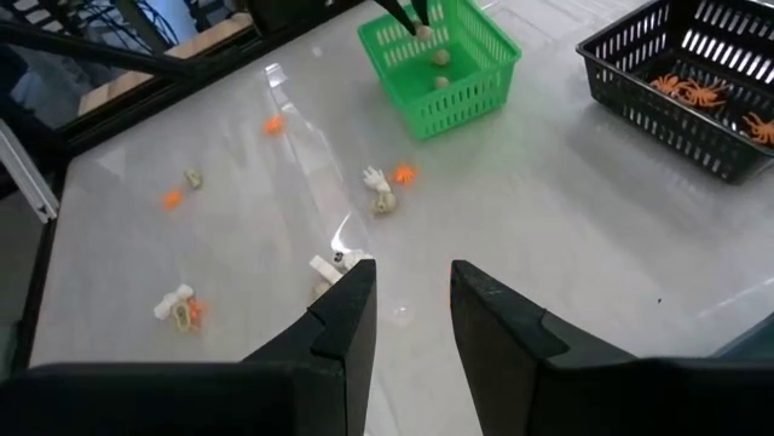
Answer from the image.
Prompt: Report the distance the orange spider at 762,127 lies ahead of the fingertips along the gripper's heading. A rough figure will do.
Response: approx. 18 cm

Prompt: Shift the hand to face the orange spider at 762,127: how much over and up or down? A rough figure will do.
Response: right: 25 cm, up: 2 cm

